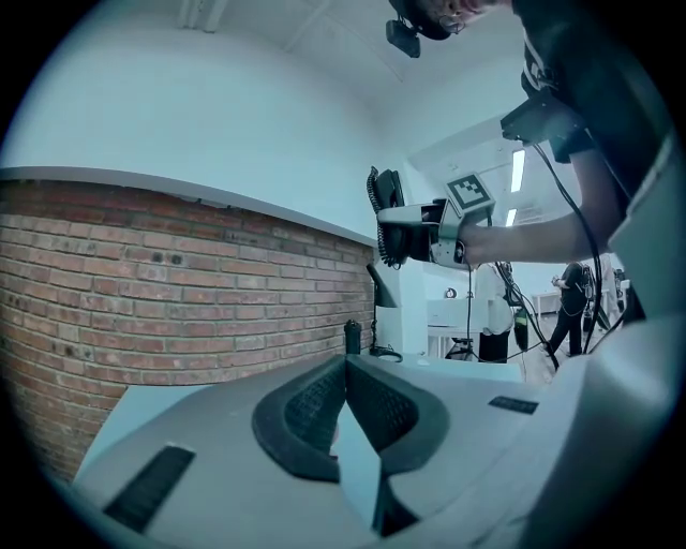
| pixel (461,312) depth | 47.6 in |
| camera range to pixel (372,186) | 11.8 in |
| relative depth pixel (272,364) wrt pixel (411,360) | -4.9 in |
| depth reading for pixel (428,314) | 56.4 in |
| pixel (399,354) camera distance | 30.6 in |
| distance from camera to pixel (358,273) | 39.7 in |
